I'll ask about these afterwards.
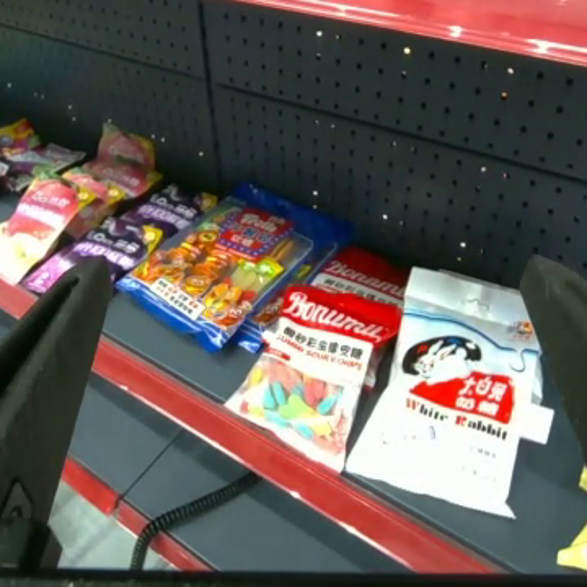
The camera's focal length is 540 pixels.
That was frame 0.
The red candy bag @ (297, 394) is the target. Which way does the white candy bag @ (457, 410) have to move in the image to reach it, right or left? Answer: left
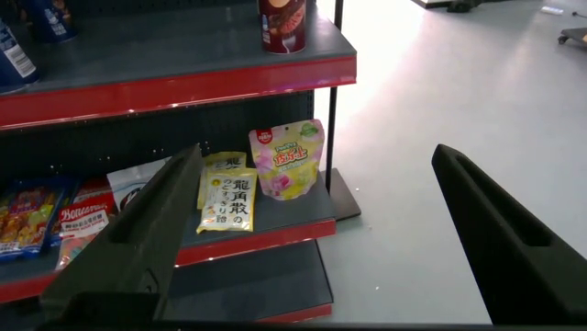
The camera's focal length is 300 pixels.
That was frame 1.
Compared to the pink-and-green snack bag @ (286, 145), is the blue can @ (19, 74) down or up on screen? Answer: up
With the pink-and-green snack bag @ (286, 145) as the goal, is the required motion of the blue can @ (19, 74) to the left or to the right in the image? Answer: right
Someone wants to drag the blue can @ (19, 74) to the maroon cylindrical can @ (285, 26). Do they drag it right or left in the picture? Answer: right
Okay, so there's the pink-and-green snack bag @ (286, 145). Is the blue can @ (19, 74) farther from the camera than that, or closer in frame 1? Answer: closer
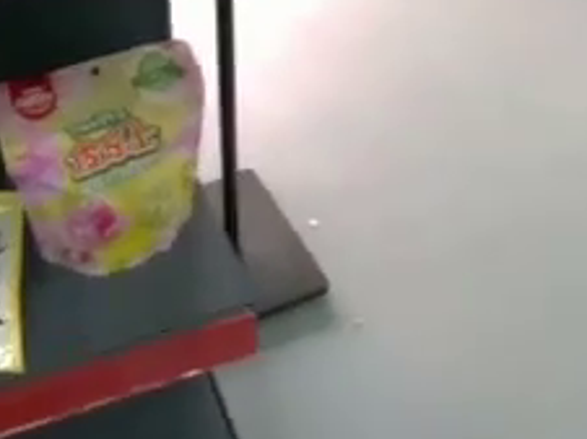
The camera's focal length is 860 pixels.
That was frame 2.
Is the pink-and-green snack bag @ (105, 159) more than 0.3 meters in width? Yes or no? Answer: no
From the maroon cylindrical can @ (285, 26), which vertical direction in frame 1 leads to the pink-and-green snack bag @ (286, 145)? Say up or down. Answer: down
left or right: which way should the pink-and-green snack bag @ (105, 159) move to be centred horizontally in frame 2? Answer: right
